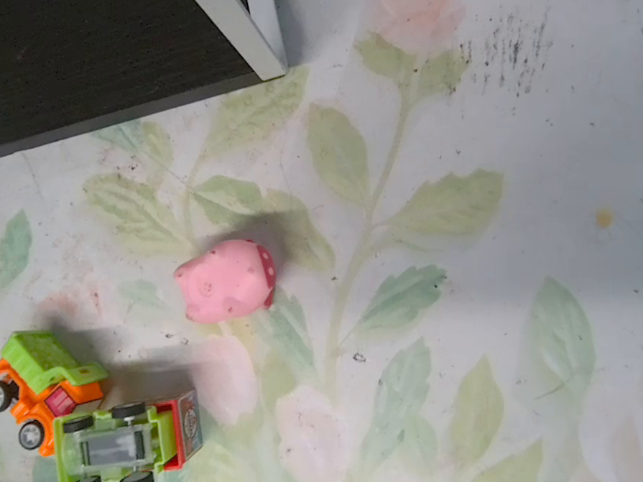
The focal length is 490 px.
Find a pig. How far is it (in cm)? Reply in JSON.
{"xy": [226, 281], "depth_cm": 20.3}
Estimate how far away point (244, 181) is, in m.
0.234
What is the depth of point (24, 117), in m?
0.236
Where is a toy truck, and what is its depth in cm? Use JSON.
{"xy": [39, 383], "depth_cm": 21.2}
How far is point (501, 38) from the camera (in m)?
0.224
